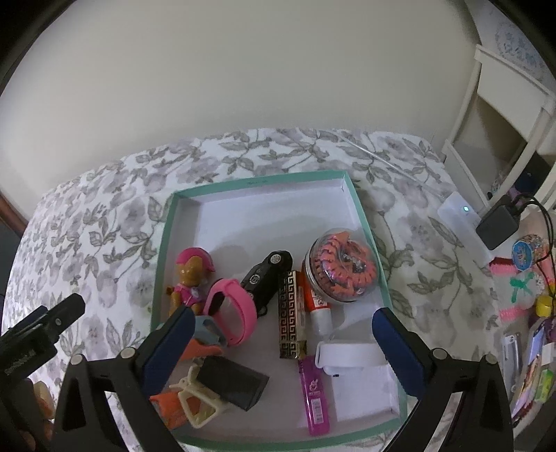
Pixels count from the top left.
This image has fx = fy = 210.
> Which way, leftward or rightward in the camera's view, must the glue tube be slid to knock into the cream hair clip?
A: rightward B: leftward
B: leftward
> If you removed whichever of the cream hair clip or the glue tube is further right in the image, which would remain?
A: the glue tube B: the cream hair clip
B: the cream hair clip
